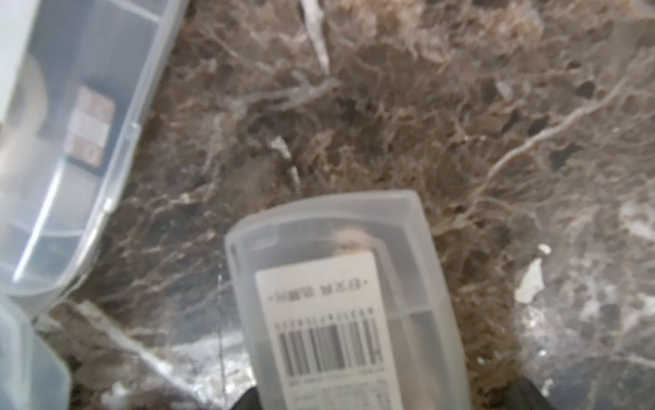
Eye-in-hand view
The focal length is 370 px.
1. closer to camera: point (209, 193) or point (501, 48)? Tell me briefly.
Should be point (501, 48).
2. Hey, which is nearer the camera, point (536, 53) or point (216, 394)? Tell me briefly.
Point (536, 53) is the nearer one.
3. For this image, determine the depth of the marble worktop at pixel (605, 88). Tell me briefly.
It's about 7.3 cm away.
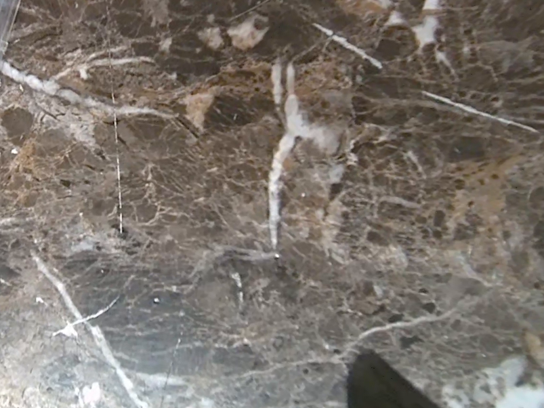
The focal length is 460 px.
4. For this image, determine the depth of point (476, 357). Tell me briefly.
It's about 21.0 cm away.
